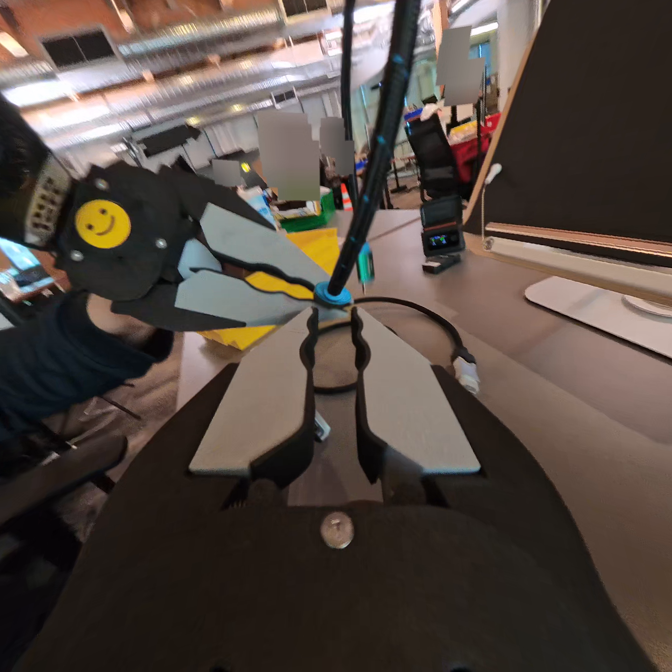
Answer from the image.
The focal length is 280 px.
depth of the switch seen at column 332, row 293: 14.5 centimeters
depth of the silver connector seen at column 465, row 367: 26.0 centimeters
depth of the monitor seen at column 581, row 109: 23.3 centimeters
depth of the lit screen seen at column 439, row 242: 53.2 centimeters
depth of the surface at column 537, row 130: 26.7 centimeters
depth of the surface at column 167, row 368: 230.4 centimeters
